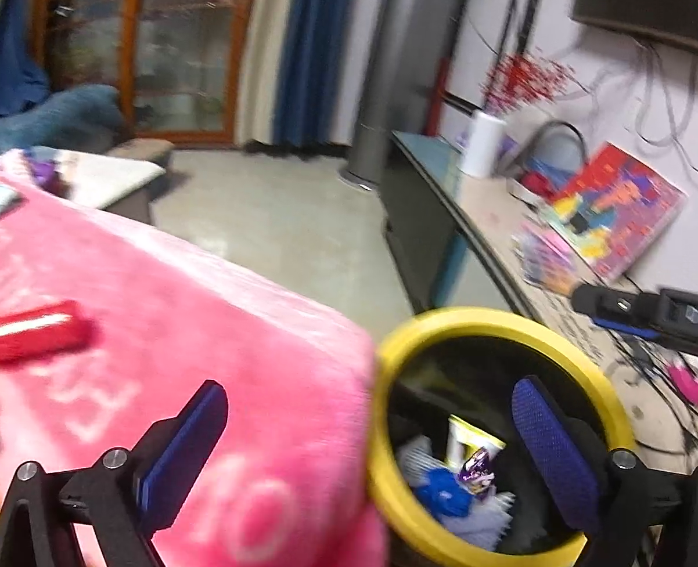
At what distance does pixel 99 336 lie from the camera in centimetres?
20.0

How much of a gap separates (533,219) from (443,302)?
0.32 metres

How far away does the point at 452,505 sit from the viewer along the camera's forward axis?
1.096 ft

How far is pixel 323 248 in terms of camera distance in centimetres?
135.9

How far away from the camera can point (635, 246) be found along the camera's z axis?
584 millimetres

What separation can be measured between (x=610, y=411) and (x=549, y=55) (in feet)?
3.91

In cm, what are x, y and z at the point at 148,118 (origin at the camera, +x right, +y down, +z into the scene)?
(-140.7, -114.9, 201.4)

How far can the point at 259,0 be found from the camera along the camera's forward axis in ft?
4.52

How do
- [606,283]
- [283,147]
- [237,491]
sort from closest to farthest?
[237,491] → [606,283] → [283,147]

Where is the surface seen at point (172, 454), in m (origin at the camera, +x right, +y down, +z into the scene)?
(-0.043, 0.041, 0.072)

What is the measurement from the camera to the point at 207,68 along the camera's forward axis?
73.77 inches

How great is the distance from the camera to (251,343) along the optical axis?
0.22m

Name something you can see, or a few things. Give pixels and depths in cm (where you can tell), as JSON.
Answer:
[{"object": "pink blanket", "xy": [180, 326], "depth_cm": 22.1}, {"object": "red wrapper", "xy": [31, 331]}, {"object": "small purple packet", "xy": [477, 471], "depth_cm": 38.9}, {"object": "blue crumpled wrapper", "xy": [443, 494], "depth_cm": 34.6}]

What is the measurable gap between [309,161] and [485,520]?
2052 mm

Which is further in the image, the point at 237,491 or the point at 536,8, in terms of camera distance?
the point at 536,8

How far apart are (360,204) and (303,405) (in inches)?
62.36

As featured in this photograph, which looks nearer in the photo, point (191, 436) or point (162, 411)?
point (191, 436)

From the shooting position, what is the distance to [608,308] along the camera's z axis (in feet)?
0.53
